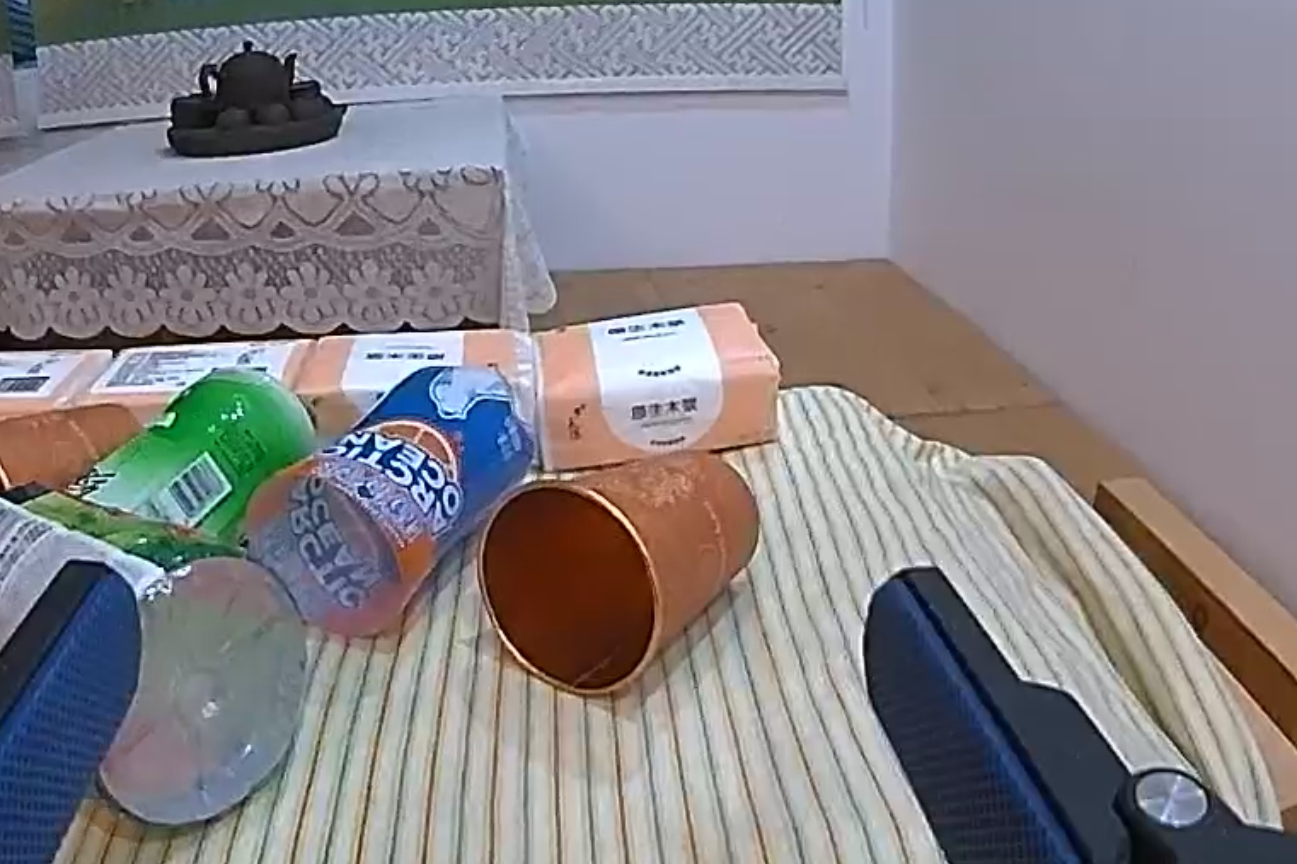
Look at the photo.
**How wide must the gripper open to fit around the copper-brown cup @ <600, 566>?**
roughly 0.066 metres

**What is the real-world size of the copper-brown cup @ <600, 566> at its longest?**
roughly 0.097 metres

**camera to the green bottle @ <195, 466> distance pls**
roughly 0.385 metres

